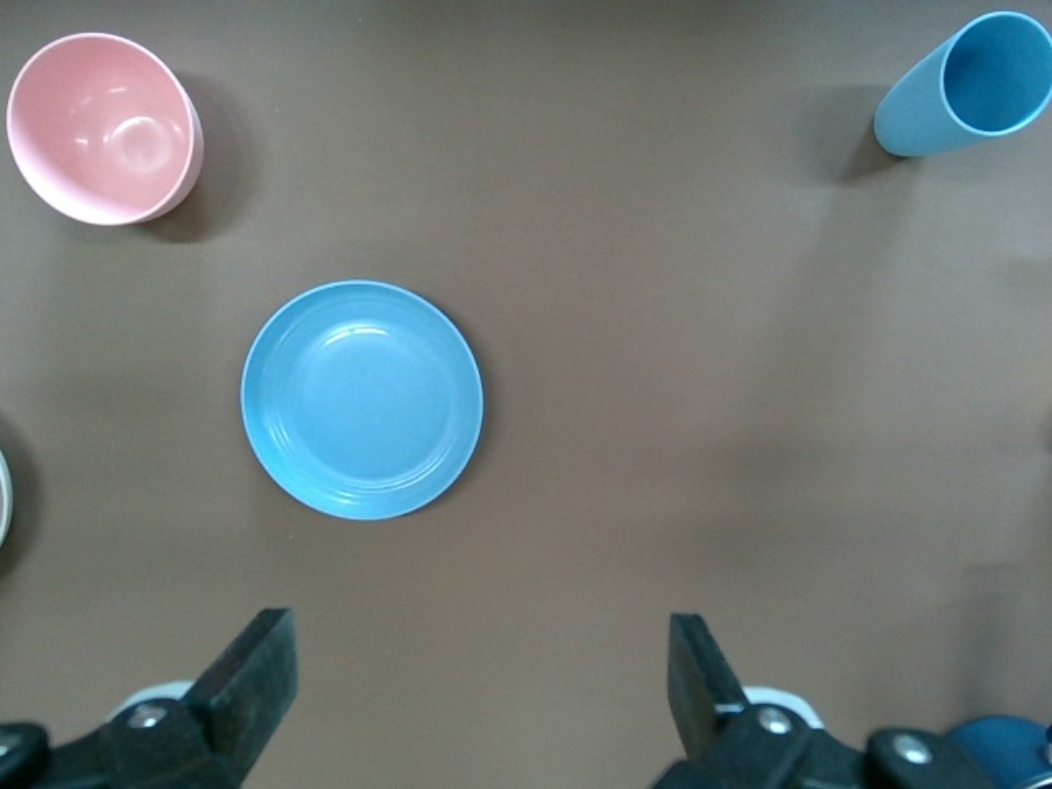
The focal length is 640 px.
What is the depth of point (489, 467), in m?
0.548
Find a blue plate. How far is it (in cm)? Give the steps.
Location: (359, 382)
Endpoints: (242, 400), (482, 400)
Size in the image = 482 − 242 = 240 px
Physical size ≈ 19.8 cm
Distance = focal length × physical size ÷ size in the image = 640 × 19.8 ÷ 240 = 52.8 cm
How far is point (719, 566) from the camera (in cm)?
56.0
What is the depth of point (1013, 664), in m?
0.573
